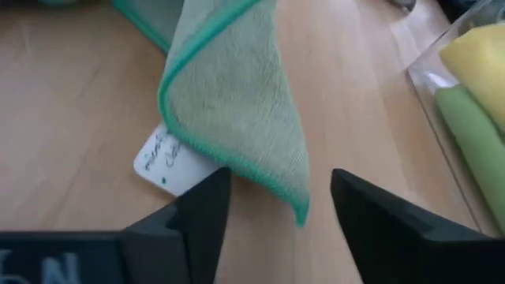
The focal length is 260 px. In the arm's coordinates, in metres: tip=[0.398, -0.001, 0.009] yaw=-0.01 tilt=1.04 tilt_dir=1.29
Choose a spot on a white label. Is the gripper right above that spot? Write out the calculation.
White label: at (170, 161)
Going straight down, the gripper lands at: (277, 185)
Offset right in the image: about -0.043 m
Offset up in the image: about 0.007 m
Image right, in the arm's axes = (cos(yaw), sin(yaw)) = (cos(-0.01), sin(-0.01)) = (1.000, -0.010)
Image up, in the arm's axes = (-sin(yaw), cos(yaw)) = (0.010, 1.000)
Move = offset right * image right + offset up * image up = -0.043 * (1.000, -0.010) + 0.007 * (0.010, 1.000) = (-0.043, 0.007) m
Target = tip + move = (0.398, -0.001) + (-0.043, 0.007) = (0.355, 0.006) m
Length of the move = sqrt((-0.043)^2 + 0.007^2) = 0.044 m
Lined up (within 0.02 m)? 0.044 >= 0.02, so no
